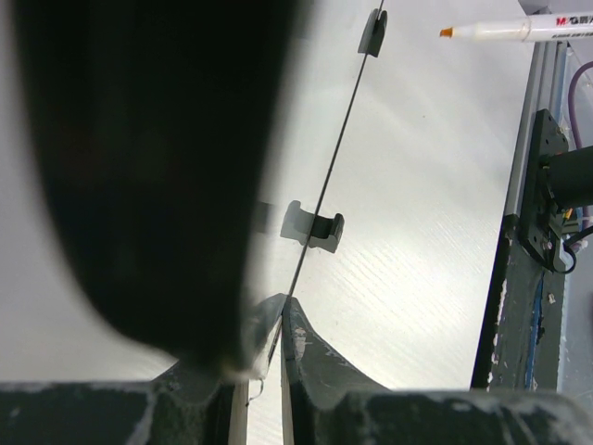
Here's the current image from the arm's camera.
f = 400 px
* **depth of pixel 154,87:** 18.9 centimeters.
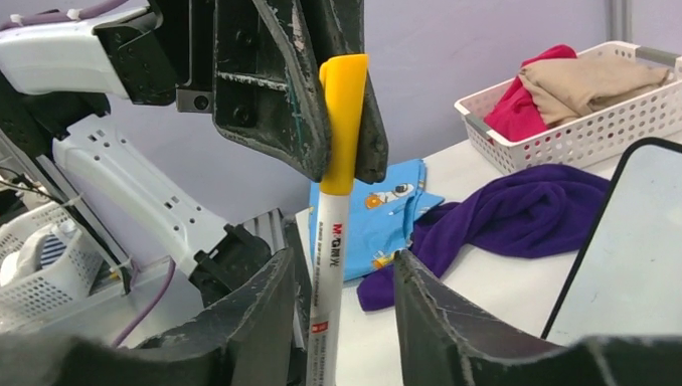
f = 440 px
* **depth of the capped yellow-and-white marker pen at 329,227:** 13.7 centimeters.
